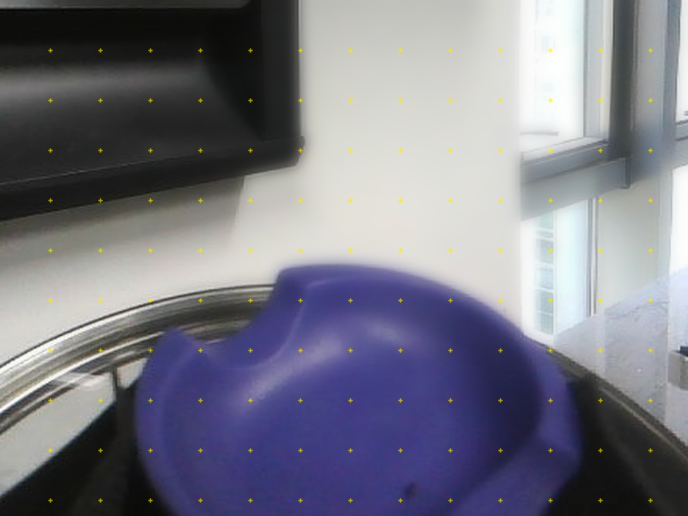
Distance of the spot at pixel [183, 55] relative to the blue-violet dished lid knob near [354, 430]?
My estimate is 46.6cm.

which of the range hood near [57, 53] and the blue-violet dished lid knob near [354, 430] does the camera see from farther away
The range hood, I'd say.

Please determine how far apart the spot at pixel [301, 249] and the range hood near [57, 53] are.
Estimated: 27.5cm.

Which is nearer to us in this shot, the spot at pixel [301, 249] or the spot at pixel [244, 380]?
That would be the spot at pixel [244, 380].

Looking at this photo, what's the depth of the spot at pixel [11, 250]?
51.7cm or so.

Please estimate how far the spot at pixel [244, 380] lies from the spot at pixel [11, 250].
44.5cm or so.

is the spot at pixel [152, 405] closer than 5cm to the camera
nope

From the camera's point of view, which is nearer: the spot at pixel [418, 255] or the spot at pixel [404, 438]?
The nearer one is the spot at pixel [404, 438].

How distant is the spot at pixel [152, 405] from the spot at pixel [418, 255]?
70.6cm

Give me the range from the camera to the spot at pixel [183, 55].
Roughly 53.9cm.

